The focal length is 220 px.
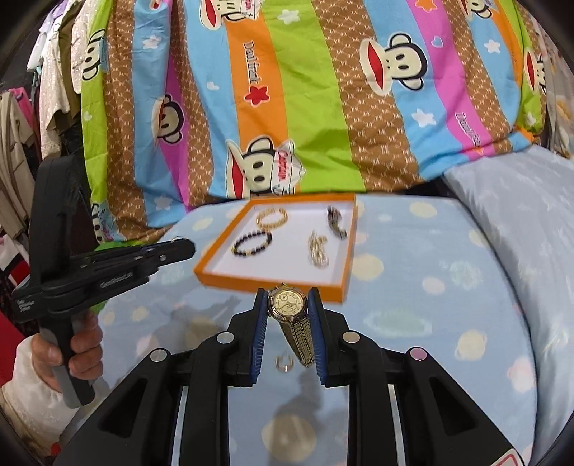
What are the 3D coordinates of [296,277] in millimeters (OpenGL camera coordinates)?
(10, -47, -286)

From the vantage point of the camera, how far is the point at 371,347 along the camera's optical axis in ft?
0.232

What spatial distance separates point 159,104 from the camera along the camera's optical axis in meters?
0.508

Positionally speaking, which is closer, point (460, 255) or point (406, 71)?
point (460, 255)

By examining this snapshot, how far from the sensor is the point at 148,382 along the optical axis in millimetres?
51

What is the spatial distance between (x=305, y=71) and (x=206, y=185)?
1.397 feet

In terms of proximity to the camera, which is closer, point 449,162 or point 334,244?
point 334,244

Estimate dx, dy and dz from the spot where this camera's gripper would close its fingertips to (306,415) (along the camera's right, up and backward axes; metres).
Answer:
(0.015, -0.114, -0.018)

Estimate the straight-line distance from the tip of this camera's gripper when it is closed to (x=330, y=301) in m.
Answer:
0.119

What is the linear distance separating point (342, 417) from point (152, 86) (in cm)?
84.7

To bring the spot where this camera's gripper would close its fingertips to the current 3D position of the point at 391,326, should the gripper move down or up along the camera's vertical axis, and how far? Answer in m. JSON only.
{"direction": "down", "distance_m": 0.050}

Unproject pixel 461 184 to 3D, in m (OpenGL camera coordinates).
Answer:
(0.317, 0.104, -0.307)

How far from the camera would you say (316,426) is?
137mm

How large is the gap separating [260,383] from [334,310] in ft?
0.365

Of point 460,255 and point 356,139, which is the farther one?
point 356,139

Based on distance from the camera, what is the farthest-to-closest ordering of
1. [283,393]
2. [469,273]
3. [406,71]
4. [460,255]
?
1. [406,71]
2. [460,255]
3. [469,273]
4. [283,393]

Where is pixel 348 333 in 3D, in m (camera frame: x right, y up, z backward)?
(0.024, -0.036, -0.079)

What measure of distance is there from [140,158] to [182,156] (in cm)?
15.4

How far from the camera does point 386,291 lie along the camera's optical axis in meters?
0.233

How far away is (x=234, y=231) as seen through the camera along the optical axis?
1.268ft

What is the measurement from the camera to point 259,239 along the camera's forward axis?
37.2cm

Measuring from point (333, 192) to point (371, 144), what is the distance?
148 millimetres

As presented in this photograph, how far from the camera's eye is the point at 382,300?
0.225 meters

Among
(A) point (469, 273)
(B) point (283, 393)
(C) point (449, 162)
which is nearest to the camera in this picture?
(B) point (283, 393)

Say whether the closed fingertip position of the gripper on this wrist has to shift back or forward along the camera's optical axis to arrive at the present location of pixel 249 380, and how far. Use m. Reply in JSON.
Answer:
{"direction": "back", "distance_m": 0.064}

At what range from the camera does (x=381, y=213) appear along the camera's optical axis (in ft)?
1.156

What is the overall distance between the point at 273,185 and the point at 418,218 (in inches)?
13.49
